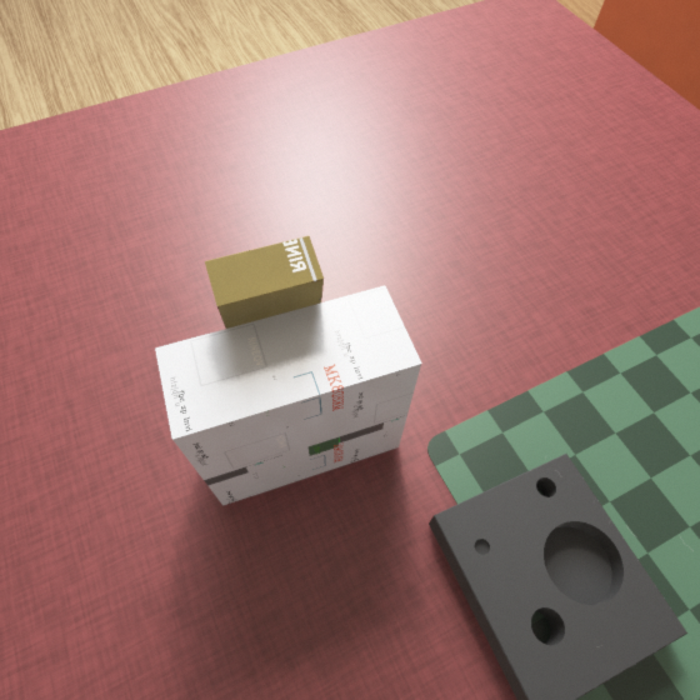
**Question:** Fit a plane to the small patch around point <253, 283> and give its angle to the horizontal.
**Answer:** About 13 deg.

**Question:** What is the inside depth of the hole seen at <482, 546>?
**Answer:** About 3 mm.

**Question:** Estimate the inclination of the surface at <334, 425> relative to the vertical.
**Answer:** About 0 deg.

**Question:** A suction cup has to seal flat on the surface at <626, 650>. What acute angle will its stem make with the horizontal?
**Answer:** About 90 deg.

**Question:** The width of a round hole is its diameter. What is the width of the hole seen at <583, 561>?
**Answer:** About 40 mm.

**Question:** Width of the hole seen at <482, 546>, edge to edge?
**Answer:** About 8 mm.

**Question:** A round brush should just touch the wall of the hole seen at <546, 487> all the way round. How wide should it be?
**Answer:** About 11 mm.

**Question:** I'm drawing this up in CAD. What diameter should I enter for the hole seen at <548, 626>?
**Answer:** About 16 mm.

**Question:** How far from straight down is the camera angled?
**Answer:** About 30 deg.

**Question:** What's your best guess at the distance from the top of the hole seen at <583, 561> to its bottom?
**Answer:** About 13 mm.

